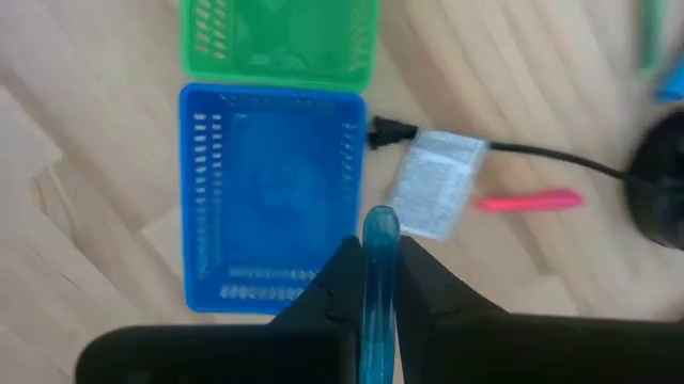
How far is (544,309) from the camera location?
12.53 inches

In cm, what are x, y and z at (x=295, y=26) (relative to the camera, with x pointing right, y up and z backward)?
(-3.2, 12.4, -25.4)

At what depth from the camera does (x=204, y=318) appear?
0.31m

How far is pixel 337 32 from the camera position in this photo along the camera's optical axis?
25.5 centimetres

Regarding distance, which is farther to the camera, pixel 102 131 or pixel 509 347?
pixel 102 131

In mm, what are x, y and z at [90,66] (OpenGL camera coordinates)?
(-185, 95, -255)

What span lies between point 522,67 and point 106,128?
327mm

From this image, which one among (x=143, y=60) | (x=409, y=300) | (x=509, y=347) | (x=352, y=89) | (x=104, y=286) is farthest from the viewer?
(x=104, y=286)

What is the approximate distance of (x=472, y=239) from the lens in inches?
11.80

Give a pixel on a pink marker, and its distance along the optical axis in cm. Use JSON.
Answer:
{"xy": [528, 200], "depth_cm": 29.0}

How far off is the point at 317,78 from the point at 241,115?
6.5 centimetres

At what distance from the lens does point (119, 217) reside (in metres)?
0.28

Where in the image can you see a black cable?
[534,153]

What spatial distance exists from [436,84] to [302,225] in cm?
15.5

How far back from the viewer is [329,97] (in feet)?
0.70

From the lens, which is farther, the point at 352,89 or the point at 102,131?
the point at 102,131

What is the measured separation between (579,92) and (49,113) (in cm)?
41.5

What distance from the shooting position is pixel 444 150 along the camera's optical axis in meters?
0.28

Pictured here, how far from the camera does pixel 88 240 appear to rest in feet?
0.94
